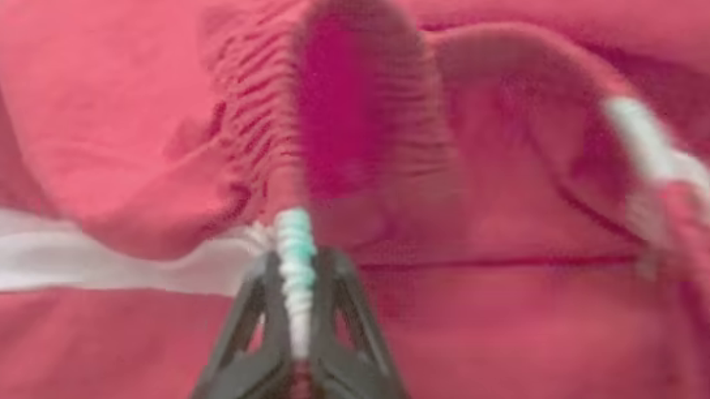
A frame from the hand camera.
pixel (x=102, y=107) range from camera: 0.137 metres
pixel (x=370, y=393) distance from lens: 0.075 metres
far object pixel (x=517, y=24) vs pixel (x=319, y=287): pixel (x=517, y=24)
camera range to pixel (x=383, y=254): 0.157 metres
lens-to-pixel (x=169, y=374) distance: 0.151 metres
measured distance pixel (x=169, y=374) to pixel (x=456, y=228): 0.077 metres
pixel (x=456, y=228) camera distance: 0.153 metres
